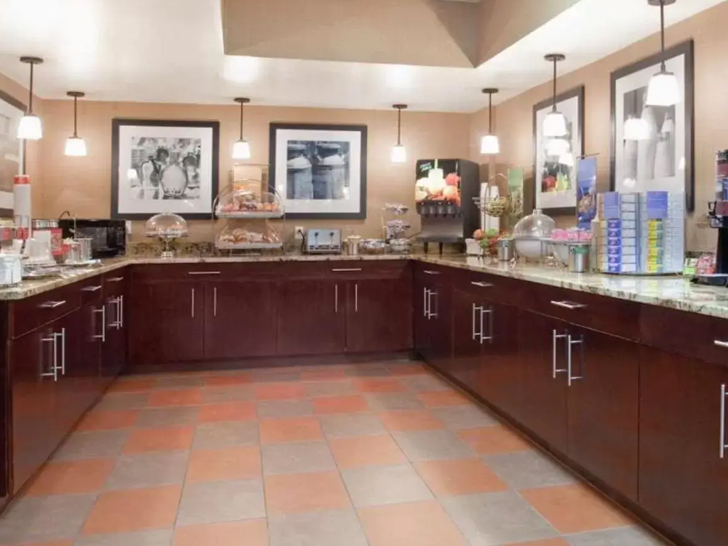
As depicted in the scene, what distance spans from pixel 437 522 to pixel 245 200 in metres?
4.86

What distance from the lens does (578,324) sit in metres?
3.42

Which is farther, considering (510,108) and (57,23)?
(510,108)

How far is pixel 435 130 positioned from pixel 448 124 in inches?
5.3

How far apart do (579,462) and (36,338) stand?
2.46 meters

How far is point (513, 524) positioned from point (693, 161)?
2142 mm

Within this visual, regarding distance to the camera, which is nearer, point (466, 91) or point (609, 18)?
point (609, 18)

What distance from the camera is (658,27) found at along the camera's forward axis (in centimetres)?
418

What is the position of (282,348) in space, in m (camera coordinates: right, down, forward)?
(-0.67, 0.65, 6.86)

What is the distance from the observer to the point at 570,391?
11.5 ft

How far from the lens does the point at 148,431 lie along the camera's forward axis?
472 cm

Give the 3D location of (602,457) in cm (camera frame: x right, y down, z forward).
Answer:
(99, 76, 316)

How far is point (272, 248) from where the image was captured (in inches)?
293

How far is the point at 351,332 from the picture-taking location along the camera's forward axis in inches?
272

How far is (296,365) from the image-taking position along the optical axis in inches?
274

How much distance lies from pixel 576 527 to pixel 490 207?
136 inches

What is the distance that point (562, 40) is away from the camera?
4.61 metres

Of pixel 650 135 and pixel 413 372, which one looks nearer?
pixel 650 135

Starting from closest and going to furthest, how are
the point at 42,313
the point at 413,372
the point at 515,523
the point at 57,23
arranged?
the point at 515,523
the point at 42,313
the point at 57,23
the point at 413,372

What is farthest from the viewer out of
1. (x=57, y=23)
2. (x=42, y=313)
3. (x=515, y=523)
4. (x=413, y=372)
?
(x=413, y=372)

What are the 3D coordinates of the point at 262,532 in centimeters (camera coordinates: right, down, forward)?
(-37, 98, 302)

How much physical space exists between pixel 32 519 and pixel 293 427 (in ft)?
5.42

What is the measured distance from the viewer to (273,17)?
5550 mm
